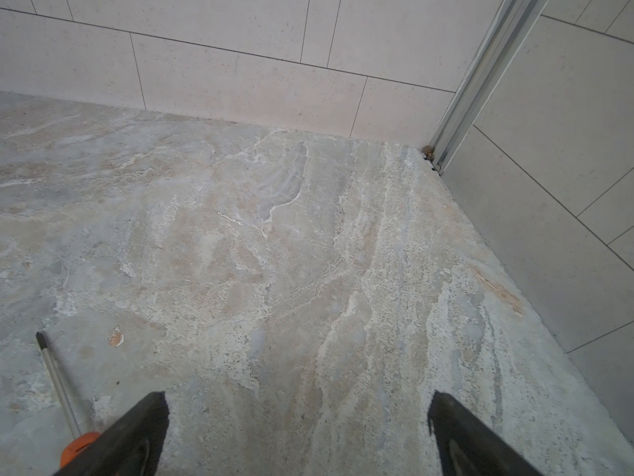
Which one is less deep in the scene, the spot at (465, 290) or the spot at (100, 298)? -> The spot at (100, 298).
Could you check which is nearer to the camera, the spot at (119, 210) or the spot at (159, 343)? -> The spot at (159, 343).
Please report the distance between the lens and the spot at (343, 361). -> ~18.0 cm.
